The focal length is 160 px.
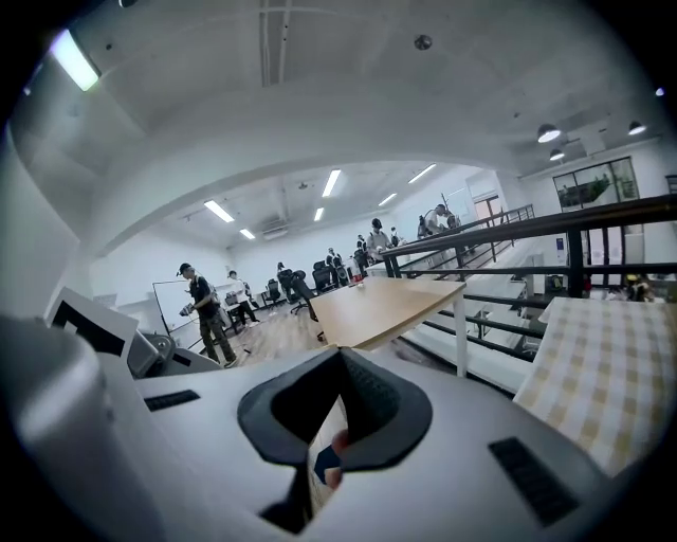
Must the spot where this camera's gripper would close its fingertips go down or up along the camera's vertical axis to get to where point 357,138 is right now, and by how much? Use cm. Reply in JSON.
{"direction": "up", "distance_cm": 161.4}

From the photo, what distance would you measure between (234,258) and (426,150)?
6.547 m

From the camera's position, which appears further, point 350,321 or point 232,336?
point 232,336

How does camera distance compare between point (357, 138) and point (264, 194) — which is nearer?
point (357, 138)

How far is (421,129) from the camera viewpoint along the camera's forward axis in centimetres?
185.8

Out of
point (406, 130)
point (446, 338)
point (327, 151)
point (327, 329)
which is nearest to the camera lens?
point (327, 329)

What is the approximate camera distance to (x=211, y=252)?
14.820ft

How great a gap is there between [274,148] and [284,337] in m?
3.022

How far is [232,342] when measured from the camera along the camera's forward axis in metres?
3.306

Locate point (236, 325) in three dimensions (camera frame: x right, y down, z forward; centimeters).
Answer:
(-347.9, 189.6, 465.0)

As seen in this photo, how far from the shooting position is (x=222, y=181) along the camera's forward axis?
124.8 cm

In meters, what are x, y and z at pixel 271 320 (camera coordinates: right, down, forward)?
(-2.031, 1.511, 4.382)

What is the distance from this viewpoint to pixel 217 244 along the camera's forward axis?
5017mm

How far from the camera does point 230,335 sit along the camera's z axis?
3.917 m

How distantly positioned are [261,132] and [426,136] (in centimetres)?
236.1

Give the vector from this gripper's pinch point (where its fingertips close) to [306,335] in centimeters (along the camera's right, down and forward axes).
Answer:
(-60.3, 113.2, 260.8)

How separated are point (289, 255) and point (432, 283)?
5582 millimetres

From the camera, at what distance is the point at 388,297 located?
101.7cm

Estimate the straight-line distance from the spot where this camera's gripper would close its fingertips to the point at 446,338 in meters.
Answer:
1.657

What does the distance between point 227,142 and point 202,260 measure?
4.200 metres

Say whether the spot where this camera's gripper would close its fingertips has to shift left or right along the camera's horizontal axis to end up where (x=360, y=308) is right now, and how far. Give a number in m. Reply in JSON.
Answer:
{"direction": "right", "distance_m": 0.135}

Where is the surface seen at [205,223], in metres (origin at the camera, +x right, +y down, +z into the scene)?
(-3.928, -1.320, 3.769)

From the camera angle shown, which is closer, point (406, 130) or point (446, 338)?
point (446, 338)

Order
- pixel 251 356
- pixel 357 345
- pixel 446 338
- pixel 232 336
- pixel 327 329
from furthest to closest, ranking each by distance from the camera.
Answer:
pixel 232 336 → pixel 251 356 → pixel 446 338 → pixel 327 329 → pixel 357 345

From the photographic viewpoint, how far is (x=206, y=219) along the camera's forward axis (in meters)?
3.581

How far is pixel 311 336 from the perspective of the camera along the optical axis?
2597mm

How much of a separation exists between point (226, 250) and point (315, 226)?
356.7 centimetres
